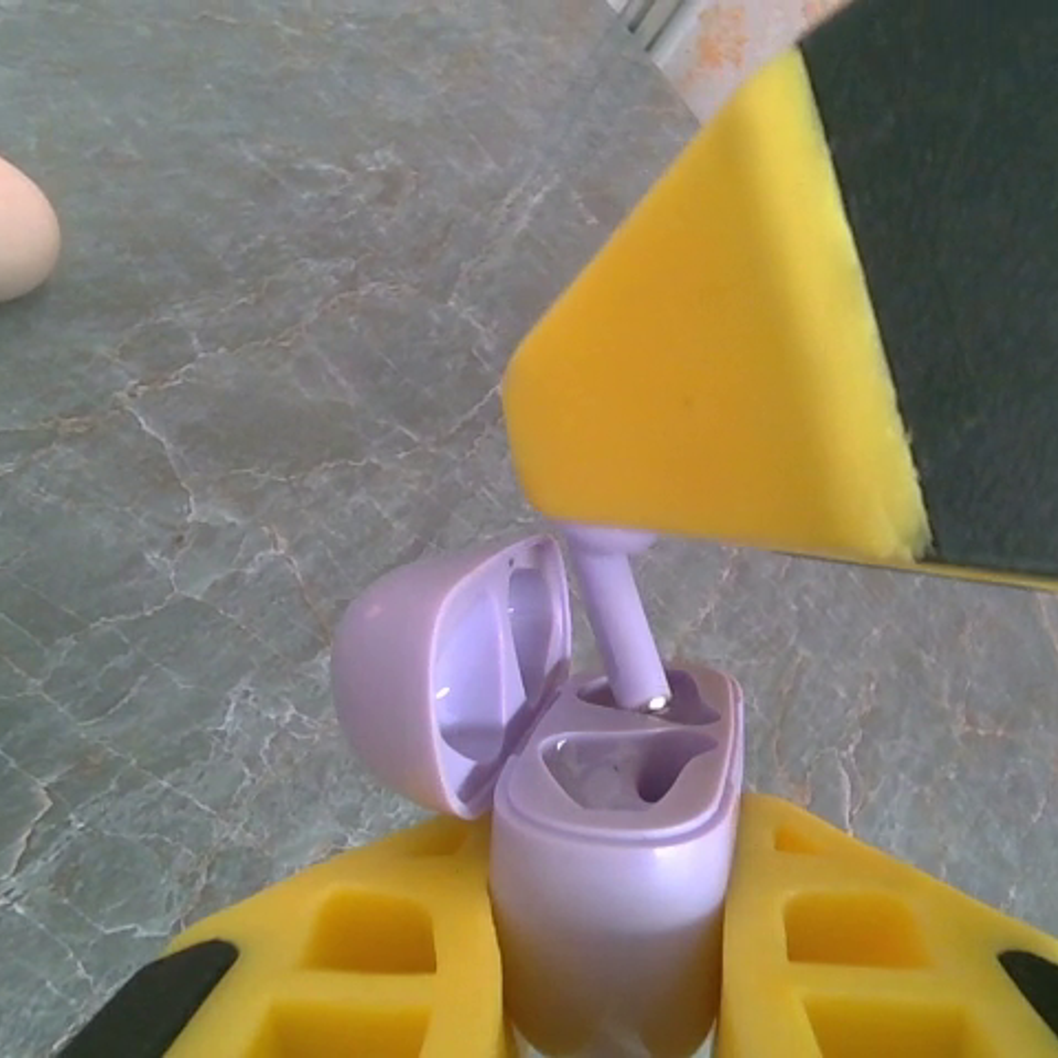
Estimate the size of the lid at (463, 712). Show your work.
Physical size ≈ 2.3 cm
Edges: (433, 556), (483, 809)
Size in the image = √((483 - 433)² + (809 - 556)²) = 258 px
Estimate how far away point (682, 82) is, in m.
0.723
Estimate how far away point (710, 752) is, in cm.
8.0
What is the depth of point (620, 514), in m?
0.073
